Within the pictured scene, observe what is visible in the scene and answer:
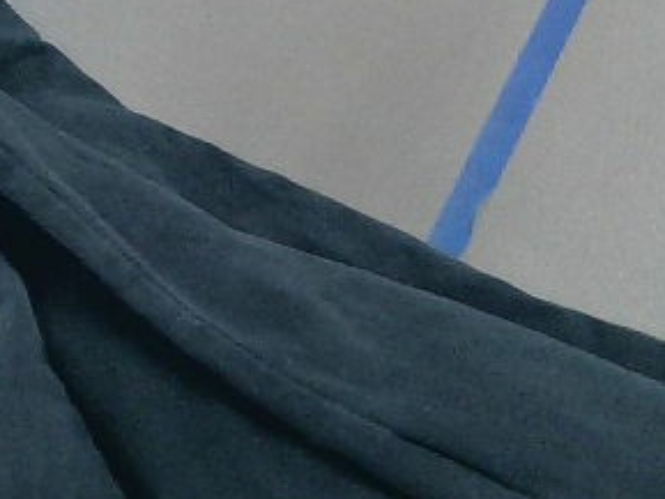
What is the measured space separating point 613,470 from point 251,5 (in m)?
0.172

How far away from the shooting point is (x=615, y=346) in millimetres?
251

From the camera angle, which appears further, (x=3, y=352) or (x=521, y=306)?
(x=521, y=306)

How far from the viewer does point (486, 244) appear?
27.5 centimetres

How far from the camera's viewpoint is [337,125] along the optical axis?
11.59 inches

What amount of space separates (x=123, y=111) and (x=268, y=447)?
115mm

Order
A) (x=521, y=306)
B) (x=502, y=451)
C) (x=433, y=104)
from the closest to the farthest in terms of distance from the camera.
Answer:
(x=502, y=451)
(x=521, y=306)
(x=433, y=104)

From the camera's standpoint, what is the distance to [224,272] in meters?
0.246

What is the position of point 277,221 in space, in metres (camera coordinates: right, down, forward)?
(-0.014, -0.007, 0.273)

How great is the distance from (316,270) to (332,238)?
0.070 feet

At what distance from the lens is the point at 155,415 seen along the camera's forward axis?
0.750 feet

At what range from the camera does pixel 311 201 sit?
0.276m

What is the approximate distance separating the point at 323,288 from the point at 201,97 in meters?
0.083

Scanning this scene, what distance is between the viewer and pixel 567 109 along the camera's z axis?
0.294 metres

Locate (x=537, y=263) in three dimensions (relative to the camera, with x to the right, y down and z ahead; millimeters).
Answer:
(50, 3, 272)

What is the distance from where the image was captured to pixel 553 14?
0.310m

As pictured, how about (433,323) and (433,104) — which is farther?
(433,104)

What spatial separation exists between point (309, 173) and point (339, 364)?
0.069 meters

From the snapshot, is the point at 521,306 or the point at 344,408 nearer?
the point at 344,408

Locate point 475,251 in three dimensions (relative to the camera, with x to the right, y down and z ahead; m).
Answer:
(0.035, 0.001, 0.274)

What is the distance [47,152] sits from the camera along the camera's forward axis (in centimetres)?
25.7

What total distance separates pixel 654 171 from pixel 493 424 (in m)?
0.094

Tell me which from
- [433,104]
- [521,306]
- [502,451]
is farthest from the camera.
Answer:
[433,104]
